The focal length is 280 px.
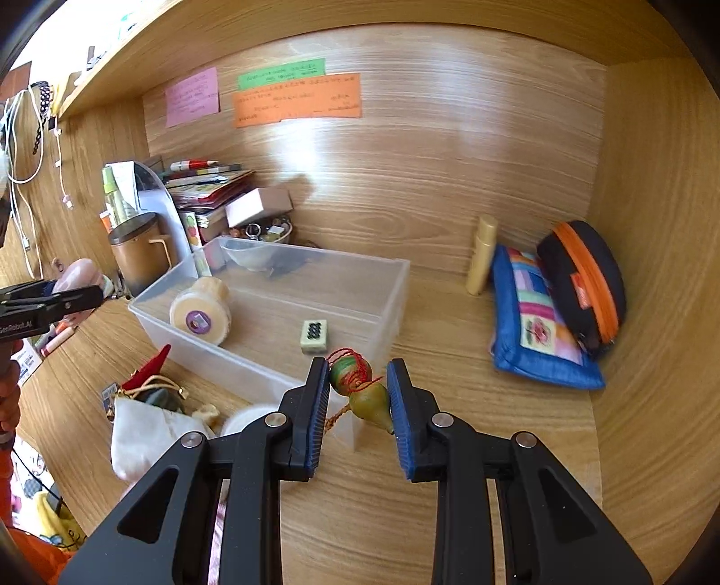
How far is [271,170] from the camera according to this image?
0.383m

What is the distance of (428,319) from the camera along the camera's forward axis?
1.025 ft

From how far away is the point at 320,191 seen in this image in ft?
1.250

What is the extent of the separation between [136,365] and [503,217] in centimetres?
49.6

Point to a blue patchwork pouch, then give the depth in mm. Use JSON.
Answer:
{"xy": [536, 328], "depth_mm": 207}

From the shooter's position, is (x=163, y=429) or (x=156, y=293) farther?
(x=156, y=293)

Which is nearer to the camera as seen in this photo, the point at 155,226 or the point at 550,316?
the point at 550,316

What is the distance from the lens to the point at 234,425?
0.173 meters

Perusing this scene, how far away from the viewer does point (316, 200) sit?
1.283 feet

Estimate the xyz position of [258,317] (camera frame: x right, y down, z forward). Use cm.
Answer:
(-11.6, 2.2, 32.0)

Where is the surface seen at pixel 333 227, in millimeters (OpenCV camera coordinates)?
(-32, -107, 408)

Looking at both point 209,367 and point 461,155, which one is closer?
point 209,367

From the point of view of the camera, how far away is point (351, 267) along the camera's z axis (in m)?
0.287

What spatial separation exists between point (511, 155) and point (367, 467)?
0.360 m

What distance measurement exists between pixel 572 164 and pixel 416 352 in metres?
0.305

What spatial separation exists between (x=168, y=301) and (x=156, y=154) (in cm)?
39.0

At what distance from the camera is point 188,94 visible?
321 mm

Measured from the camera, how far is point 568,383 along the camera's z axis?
0.607ft
